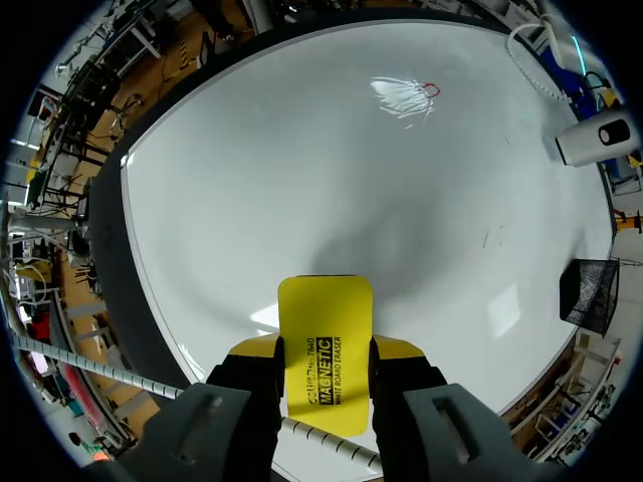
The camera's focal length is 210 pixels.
How much farther from the viewer is the spot at (274, 221) than the yellow eraser located at (324, 332)? No need to be exact. Spell it out. -> seven centimetres
what is distance of the spot at (204, 103) to the camera
No need to be exact. Spell it out. -> seventeen centimetres
Would the spot at (232, 283) be more than 30 centimetres from the camera in this shot? -> no
Less than 30 centimetres between the lens and the spot at (440, 95)? -> yes
From the camera's point of view, is the spot at (421, 303) more than 40 centimetres away? -> no
which one is more distant the spot at (390, 139) or the spot at (310, 278) -> the spot at (390, 139)
